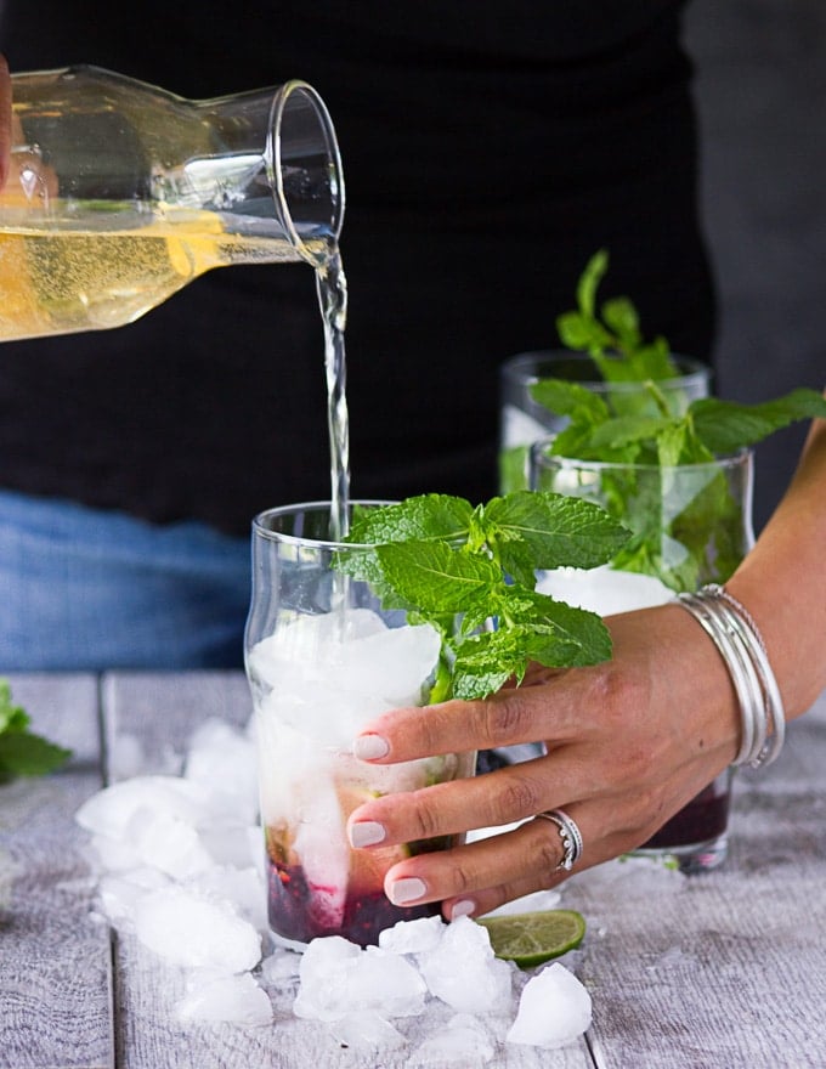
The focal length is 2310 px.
In reality, the mint sprig near x=487, y=581 is 3.4 inches wide.
The width of the clear drinking glass near x=318, y=724 is 2.8 inches.
The maximum extent of the clear drinking glass near x=318, y=724 is roughly 5.6 inches.
Judging from the image, the silver ring is about 0.8 inches long.
Along the camera's viewing axis, the lime slice on table is 30.9 inches out.
From where the picture was taken, the silver bangle bracelet near x=742, y=671 is about 32.1 inches away.
